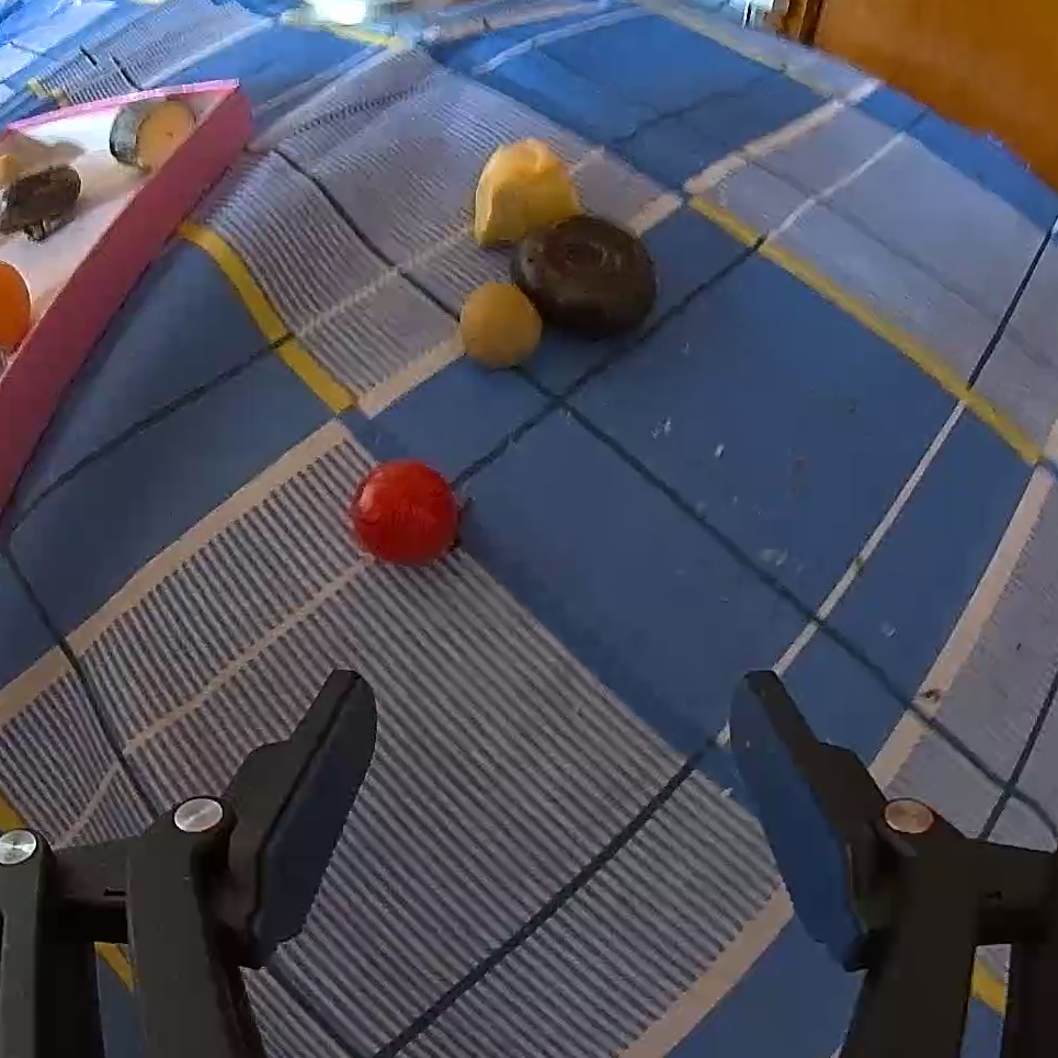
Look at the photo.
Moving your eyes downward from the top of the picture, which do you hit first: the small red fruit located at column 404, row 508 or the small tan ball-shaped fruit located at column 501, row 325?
The small tan ball-shaped fruit.
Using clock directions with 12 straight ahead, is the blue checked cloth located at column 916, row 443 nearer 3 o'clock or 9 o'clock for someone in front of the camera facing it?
9 o'clock.
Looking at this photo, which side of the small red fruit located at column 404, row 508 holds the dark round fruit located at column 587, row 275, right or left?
Right.
